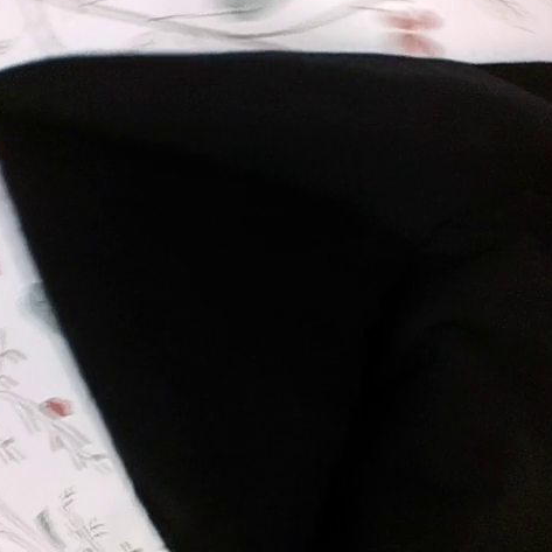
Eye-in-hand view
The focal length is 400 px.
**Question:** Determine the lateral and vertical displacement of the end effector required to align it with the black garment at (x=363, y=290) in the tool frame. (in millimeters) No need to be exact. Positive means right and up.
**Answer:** (13, 41)

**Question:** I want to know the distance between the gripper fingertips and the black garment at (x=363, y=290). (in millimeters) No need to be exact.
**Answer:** 49

